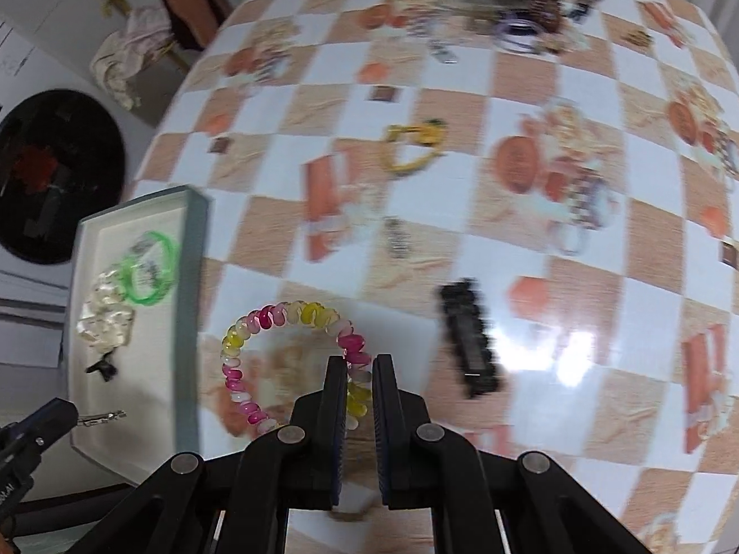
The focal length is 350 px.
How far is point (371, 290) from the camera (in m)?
0.253
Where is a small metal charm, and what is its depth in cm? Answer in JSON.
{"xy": [397, 237], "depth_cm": 25.5}
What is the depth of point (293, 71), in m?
0.326
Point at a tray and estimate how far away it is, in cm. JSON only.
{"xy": [84, 403], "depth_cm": 31.6}
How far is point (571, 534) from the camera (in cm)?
4.3
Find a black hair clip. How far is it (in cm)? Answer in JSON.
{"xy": [470, 341], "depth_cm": 21.8}
